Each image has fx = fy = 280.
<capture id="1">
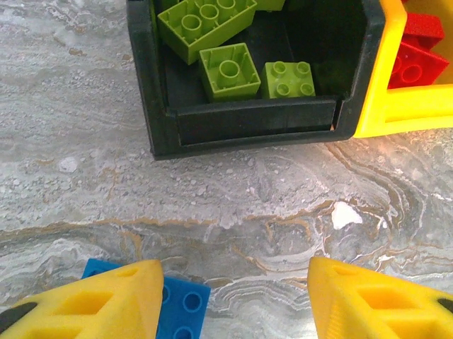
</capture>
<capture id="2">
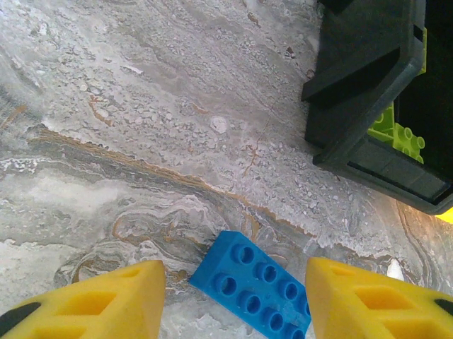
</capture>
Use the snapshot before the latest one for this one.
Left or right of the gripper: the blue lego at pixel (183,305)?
left
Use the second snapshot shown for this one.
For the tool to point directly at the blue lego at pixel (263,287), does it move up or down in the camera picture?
down
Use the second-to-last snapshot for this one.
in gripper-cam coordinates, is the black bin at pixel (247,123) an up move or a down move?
up
